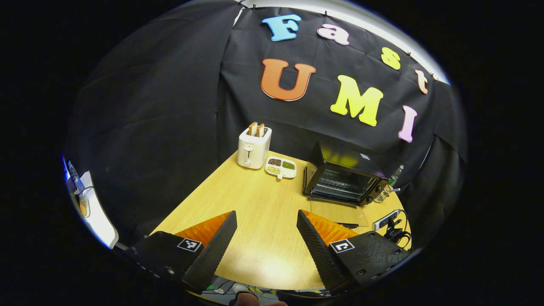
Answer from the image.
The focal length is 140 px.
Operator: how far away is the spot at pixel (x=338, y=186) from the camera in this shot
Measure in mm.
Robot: 539 mm
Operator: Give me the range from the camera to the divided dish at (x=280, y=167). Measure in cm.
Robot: 66.1 cm
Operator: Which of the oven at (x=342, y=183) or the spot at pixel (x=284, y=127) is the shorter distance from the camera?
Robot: the oven at (x=342, y=183)
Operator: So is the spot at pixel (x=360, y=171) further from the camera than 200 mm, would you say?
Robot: yes
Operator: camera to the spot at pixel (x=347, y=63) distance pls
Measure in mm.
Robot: 536 mm
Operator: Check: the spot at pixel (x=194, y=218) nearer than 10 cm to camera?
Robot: no
